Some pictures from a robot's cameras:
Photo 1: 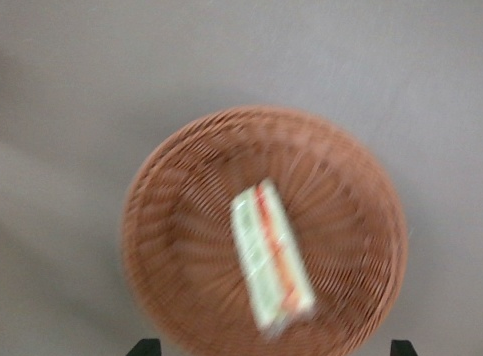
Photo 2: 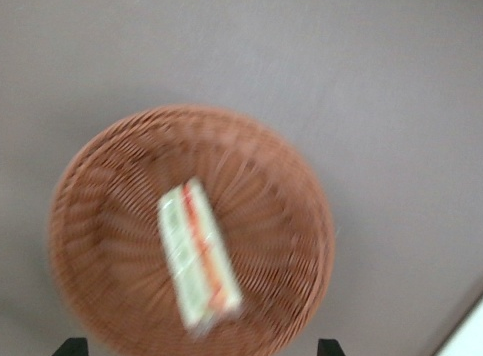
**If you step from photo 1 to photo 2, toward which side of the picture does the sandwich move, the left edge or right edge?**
left edge

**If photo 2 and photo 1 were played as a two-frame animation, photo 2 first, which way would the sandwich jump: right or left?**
right

